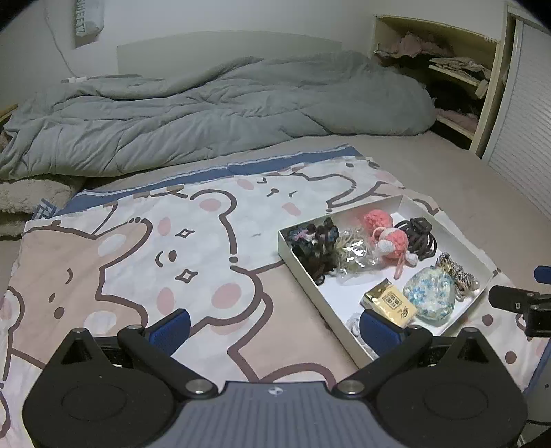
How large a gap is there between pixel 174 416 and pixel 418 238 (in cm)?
48.4

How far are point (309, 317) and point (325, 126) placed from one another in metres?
0.74

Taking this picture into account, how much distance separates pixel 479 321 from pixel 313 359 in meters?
0.31

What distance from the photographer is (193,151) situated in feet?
2.25

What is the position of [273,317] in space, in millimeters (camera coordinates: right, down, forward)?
(-2, 91, 353)

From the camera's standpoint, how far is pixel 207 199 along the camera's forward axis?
1.742ft

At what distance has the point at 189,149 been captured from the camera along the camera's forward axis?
0.68m

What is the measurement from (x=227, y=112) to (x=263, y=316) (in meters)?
0.67

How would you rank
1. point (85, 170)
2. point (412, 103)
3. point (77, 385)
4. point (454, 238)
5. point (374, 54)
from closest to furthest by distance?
point (77, 385) < point (454, 238) < point (85, 170) < point (412, 103) < point (374, 54)

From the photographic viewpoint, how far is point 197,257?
0.42 meters

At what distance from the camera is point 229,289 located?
0.38 m

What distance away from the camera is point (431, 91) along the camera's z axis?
1.06 metres

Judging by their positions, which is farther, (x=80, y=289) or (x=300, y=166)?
(x=300, y=166)

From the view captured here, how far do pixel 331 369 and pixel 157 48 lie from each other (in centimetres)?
129.9

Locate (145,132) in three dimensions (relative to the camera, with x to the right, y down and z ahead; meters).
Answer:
(-0.379, -0.349, 0.626)

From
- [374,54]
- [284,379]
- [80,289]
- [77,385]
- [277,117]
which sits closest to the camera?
[77,385]

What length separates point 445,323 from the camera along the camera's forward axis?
1.100 feet

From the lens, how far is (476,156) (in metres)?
0.85

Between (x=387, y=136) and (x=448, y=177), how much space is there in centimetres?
33.1

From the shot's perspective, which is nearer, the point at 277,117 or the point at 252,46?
the point at 277,117

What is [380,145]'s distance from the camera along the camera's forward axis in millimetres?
839

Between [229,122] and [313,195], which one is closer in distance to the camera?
[313,195]

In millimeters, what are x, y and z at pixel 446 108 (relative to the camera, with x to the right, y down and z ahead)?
(932, -778, 999)
